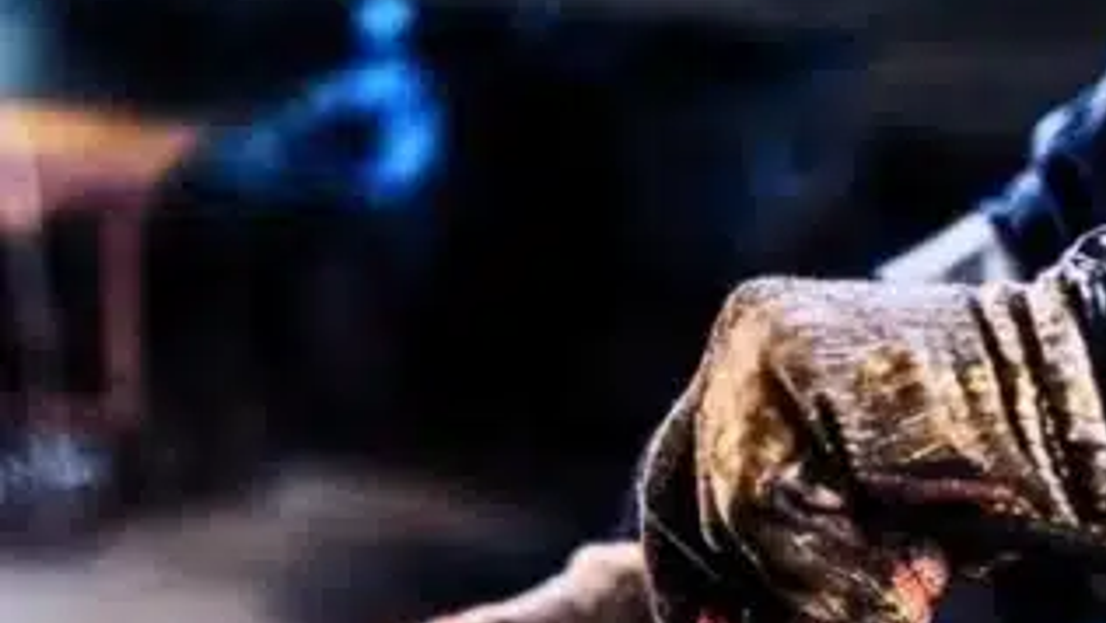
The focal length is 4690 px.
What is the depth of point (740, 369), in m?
1.60
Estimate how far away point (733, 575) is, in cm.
166.0
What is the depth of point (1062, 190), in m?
2.12
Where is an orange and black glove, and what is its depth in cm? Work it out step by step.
Pixel: (869, 460)
Edge pixels: (645, 551), (1090, 365)
Size in the image = sqrt((1090 - 645)**2 + (551 - 365)**2) = 482 px
Actual size ~ 16.4 cm
Distance = focal length * actual size / size in the image = 4690 * 16.4 / 482 = 159.6 cm
